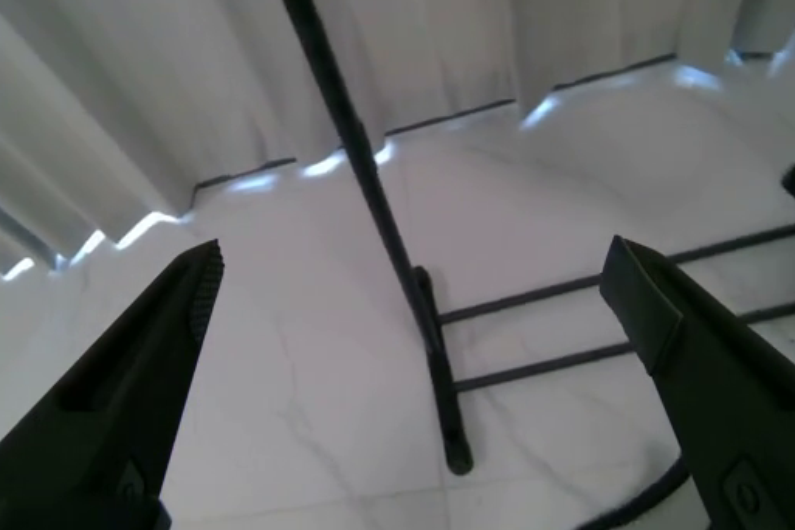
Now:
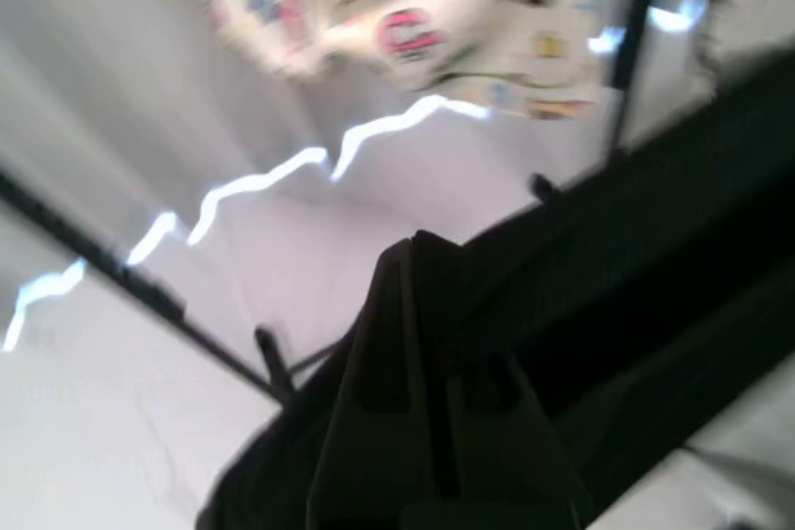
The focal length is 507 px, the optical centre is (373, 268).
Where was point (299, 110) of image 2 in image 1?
[511, 56]
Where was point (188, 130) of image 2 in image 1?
[391, 57]
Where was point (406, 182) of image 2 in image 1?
[616, 152]
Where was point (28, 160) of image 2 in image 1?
[239, 52]
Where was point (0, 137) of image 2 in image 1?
[223, 21]
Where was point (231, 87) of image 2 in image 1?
[447, 18]
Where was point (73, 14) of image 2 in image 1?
out of view
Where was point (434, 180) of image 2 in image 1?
[652, 156]
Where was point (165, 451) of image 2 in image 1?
[288, 363]
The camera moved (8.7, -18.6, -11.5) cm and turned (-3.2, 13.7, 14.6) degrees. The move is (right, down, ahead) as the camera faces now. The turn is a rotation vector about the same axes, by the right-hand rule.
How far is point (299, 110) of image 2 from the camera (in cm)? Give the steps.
Match in image 1: (511, 56)
Lens distortion: small
Without the rotation = (511, 56) rotated by (3.2, -13.7, -14.6) degrees = (329, 14)
Shift in y = 14 - 110 = -96 px
Pixels from centre = 14 - 268 = -254 px
Depth = (focal length × move down - pixels from centre × move ahead) / shift = (507 × (-18.6) - (-254) × (-11.5)) / (-96) = (-9430.2 - 2921) / (-96) = -12351.2 / (-96) = 128.7 cm
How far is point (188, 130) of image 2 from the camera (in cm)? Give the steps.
Match in image 1: (391, 57)
Lens distortion: small
Without the rotation = (391, 57) rotated by (3.2, -13.7, -14.6) degrees = (207, 34)
Shift in y = 34 - 130 = -96 px
Pixels from centre = 34 - 268 = -234 px
Depth = (focal length × move down - pixels from centre × move ahead) / shift = (507 × (-18.6) - (-234) × (-11.5)) / (-96) = (-9430.2 - 2691) / (-96) = -12121.2 / (-96) = 126.3 cm
